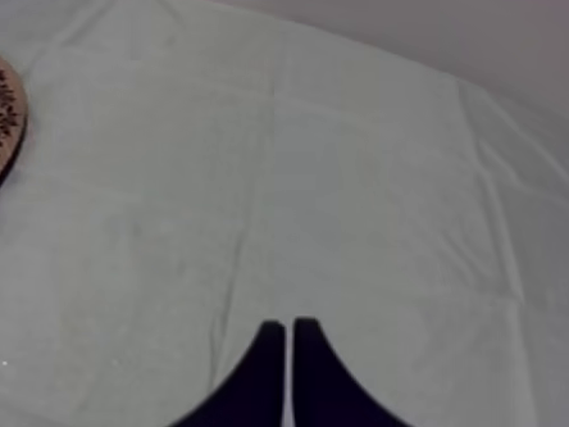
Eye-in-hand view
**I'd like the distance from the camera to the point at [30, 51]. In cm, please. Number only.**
44.8

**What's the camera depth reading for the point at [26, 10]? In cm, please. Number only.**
50.2

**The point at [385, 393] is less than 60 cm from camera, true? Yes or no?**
Yes

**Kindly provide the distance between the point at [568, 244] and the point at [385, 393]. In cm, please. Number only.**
27.0

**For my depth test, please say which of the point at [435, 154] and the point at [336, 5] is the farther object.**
point at [336, 5]

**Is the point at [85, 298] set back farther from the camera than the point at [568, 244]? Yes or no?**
No

